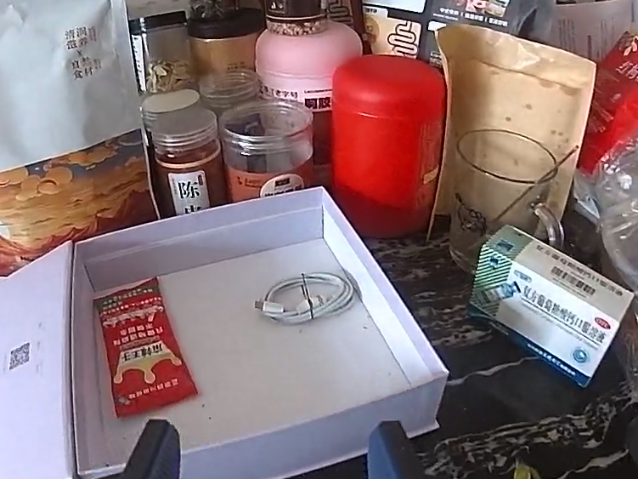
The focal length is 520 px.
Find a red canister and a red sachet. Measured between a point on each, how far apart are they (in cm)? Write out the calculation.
Red canister: pixel (389, 142), depth ≈ 41.8 cm
Red sachet: pixel (147, 342), depth ≈ 39.2 cm
Offset across the image ≈ 25.3 cm
Depth offset = 41.8 - 39.2 = 2.6 cm
Total distance = sqrt(offset across the image^2 + depth offset^2) = sqrt(25.3^2 + 2.6^2) = 25.4 cm
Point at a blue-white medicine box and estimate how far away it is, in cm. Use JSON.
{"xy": [550, 308], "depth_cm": 34.0}
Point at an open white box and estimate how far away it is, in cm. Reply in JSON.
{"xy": [419, 338], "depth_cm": 32.6}
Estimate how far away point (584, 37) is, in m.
0.450
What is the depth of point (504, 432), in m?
0.328
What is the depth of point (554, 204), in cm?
43.5
